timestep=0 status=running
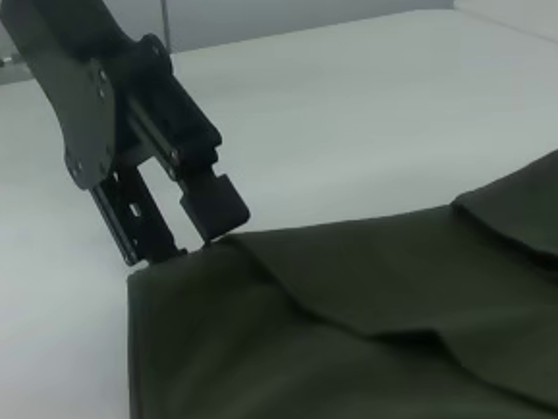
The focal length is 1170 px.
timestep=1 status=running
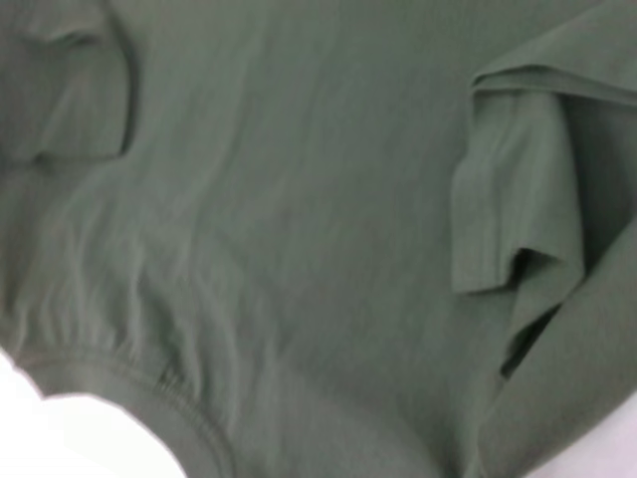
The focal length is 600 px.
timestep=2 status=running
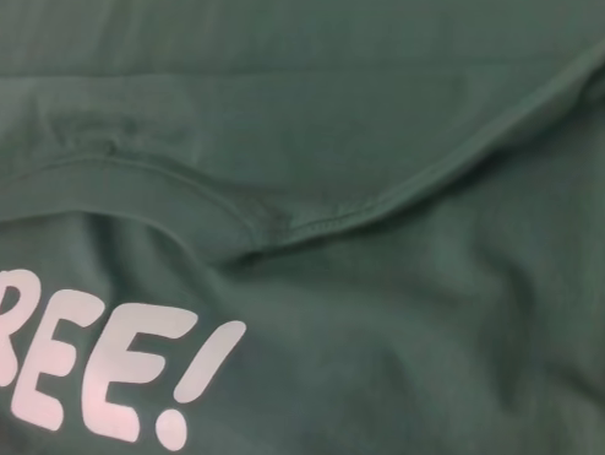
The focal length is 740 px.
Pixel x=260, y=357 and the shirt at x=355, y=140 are 8.7 cm apart.
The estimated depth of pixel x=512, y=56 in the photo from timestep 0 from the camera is 77.8 cm.
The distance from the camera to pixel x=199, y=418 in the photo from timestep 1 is 28.4 cm.
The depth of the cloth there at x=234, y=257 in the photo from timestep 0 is 49.5 cm.
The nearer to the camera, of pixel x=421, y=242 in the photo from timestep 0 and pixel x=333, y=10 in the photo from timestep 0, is pixel x=421, y=242 in the photo from timestep 0.
